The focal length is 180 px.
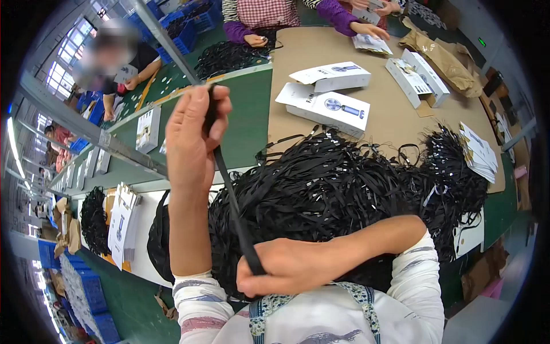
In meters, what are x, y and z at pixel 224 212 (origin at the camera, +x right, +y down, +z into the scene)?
(-0.117, 0.083, 0.404)

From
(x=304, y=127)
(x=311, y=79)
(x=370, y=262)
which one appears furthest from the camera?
(x=304, y=127)

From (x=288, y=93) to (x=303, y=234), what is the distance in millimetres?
371

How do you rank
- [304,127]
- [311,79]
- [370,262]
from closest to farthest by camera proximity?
[370,262] < [311,79] < [304,127]

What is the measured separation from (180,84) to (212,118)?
0.808 metres

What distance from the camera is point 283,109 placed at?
50.0cm

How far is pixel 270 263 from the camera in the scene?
0.155m

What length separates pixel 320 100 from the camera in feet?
1.443

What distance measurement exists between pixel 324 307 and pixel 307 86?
0.535 meters

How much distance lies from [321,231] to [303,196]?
83 millimetres

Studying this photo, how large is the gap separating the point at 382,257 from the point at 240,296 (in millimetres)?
375

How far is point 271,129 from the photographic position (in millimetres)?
495

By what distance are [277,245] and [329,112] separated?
0.374 metres

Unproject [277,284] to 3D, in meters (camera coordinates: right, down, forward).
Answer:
(0.004, 0.103, 0.149)

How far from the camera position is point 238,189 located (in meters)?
0.430

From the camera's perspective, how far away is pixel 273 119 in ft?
1.649

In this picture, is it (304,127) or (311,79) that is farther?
(304,127)

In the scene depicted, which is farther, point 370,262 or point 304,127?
point 304,127

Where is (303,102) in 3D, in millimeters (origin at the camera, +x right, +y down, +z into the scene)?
(79, -205, 443)

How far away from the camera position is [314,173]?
1.310 feet

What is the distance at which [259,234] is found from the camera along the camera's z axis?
31.0 cm

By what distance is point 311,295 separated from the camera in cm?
25.4
